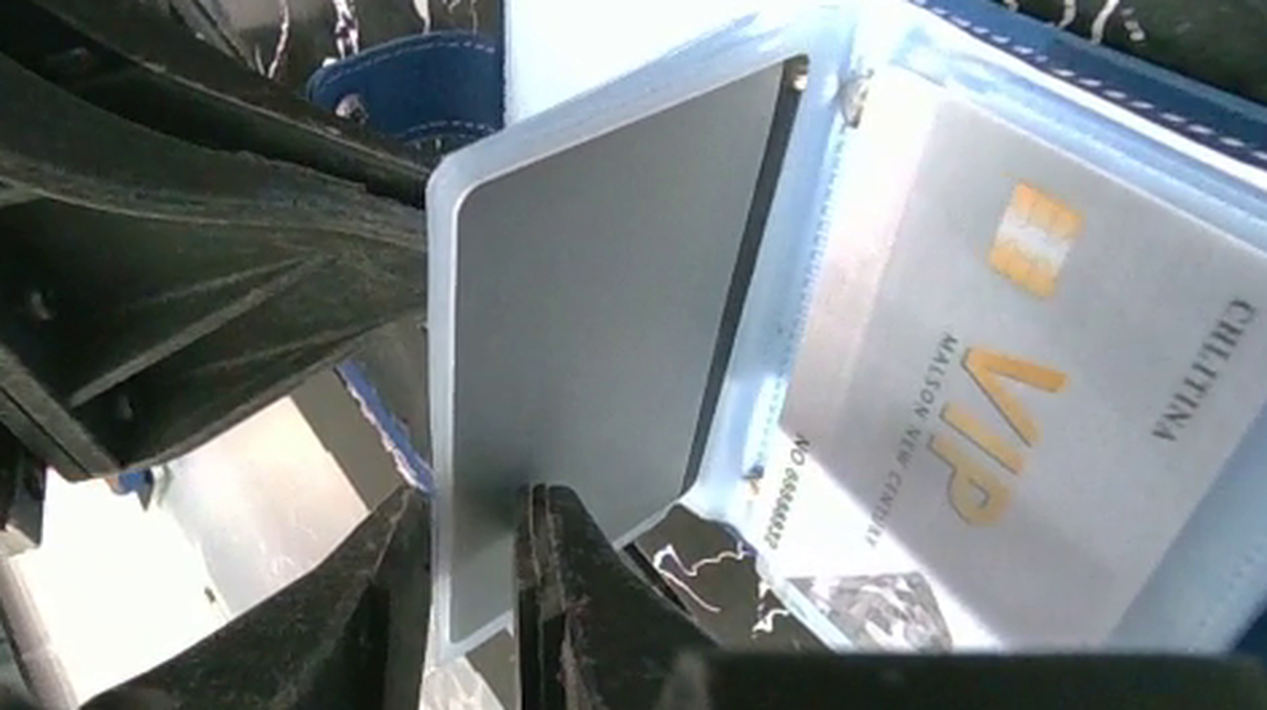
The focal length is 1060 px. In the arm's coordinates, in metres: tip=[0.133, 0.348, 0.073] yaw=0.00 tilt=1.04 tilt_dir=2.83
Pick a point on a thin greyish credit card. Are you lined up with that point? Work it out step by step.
Thin greyish credit card: pixel (1039, 364)
Going straight down, the gripper lands at: (491, 492)
Gap right in the image: about 0.047 m
Gap up in the image: about 0.034 m
Image right, in the arm's axes = (cos(yaw), sin(yaw)) = (cos(0.00), sin(0.00)) = (1.000, 0.000)
Image up, in the arm's axes = (-sin(yaw), cos(yaw)) = (0.000, 1.000)
Move = gap right * image right + gap up * image up = 0.047 * (1.000, 0.000) + 0.034 * (0.000, 1.000) = (0.047, 0.034) m
Target = tip + move = (0.133, 0.348) + (0.047, 0.034) = (0.180, 0.382) m
Length of the move = sqrt(0.047^2 + 0.034^2) = 0.058 m
Lined up (within 0.02 m)? 0.058 >= 0.02, so no
